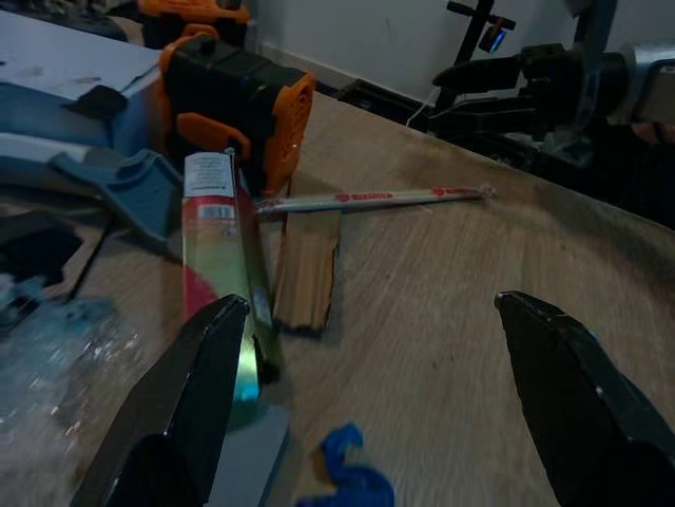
Operator: Estimate the distance from the camera to the spot at pixel (457, 108).
Robot: 340 mm
Operator: Tell me how far into the scene the spot at pixel (73, 421) sits, measured from the camera.
Robot: 163 mm
Operator: Depth ordering question: the spot at pixel (341, 368) in front of the spot at pixel (590, 97) relative to the camera? Reply YES or NO.
Robot: YES
Operator: Please report the distance between the lens and the spot at pixel (29, 358).
Robot: 171 mm
Operator: Camera-to-spot at pixel (19, 304) range?
Robot: 176 mm
Operator: Where along the depth axis is the spot at pixel (510, 307), counting from the camera?
Robot: 102 mm
Operator: How far is the spot at pixel (29, 358) away from the spot at pixel (73, 421)?
Robot: 33 mm
